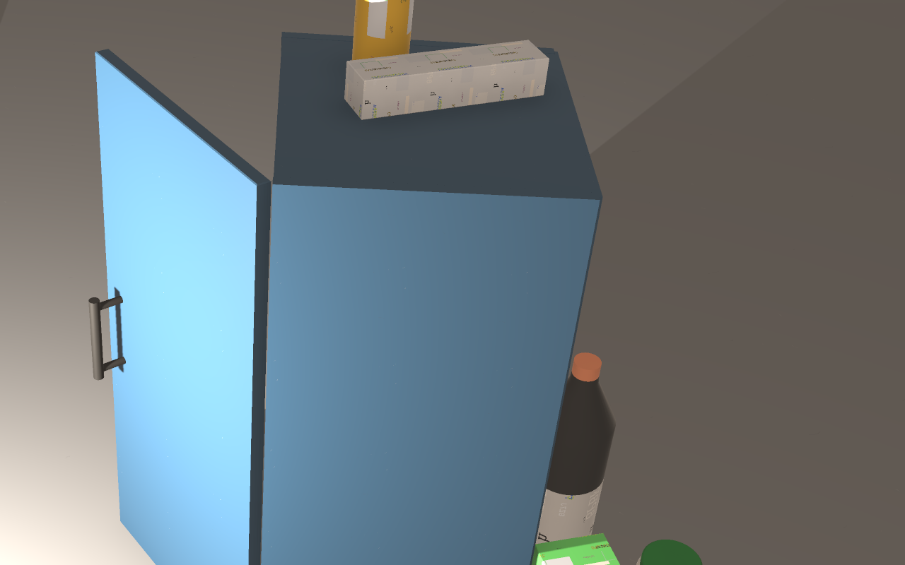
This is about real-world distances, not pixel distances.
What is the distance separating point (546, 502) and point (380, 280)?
467mm

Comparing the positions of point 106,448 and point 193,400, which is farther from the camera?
point 106,448

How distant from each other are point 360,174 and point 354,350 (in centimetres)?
17.0

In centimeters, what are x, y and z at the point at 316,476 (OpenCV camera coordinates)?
(-13.0, 18.5, 129.8)

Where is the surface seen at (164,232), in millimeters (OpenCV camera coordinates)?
(-269, -47, 1272)

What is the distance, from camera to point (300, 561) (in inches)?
53.71

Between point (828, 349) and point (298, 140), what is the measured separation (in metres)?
1.150

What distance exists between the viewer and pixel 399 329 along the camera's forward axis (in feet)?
3.948

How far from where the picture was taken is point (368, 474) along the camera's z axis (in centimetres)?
130.2

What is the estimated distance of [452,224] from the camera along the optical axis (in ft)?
3.751

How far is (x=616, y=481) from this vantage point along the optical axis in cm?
176.9

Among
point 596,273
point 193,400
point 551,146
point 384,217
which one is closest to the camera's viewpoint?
point 384,217

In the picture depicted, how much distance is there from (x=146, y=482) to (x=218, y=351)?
321mm

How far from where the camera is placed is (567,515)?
1.532 meters

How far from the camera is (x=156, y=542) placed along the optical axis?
60.81 inches

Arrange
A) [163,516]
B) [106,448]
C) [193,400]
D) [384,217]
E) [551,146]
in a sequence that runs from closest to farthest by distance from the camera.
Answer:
[384,217] → [551,146] → [193,400] → [163,516] → [106,448]

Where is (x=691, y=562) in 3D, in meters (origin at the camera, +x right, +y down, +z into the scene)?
(0.266, 0.312, 1.518)

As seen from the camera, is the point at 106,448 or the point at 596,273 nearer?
the point at 106,448

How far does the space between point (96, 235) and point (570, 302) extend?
112.0 cm

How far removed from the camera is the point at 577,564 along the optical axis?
1378 mm

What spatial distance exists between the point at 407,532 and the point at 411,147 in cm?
40.4

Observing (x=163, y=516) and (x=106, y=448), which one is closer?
(x=163, y=516)

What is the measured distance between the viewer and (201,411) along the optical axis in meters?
1.333
